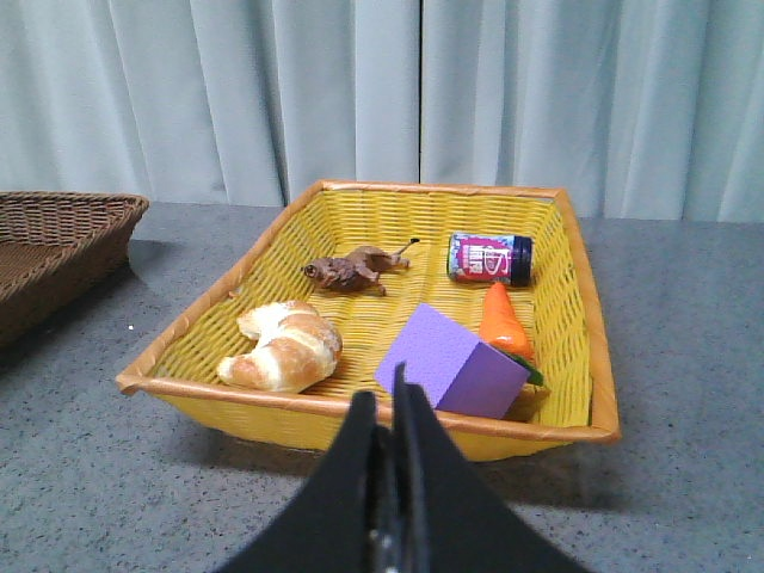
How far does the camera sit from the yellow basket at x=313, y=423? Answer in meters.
0.342 m, roughly.

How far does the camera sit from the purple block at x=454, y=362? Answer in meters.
0.342 m, roughly.

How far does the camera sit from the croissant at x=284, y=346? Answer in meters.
0.407 m, roughly.

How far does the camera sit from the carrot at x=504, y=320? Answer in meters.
0.447 m, roughly.

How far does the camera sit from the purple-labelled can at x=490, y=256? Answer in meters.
0.552 m, roughly.

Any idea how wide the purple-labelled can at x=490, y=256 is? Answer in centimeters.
Something like 4.4 cm.

